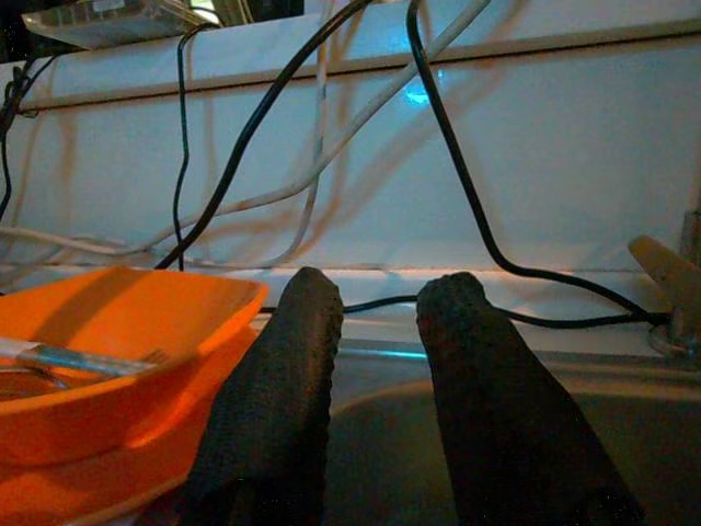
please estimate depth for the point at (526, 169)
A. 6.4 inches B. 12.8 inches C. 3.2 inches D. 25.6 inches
B
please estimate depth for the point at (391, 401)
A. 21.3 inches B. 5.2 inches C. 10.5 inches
C
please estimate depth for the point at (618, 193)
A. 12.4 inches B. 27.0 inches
A
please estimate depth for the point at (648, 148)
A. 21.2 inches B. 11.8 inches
B
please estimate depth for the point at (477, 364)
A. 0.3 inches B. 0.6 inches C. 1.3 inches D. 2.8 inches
D
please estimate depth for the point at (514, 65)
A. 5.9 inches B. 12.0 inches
B
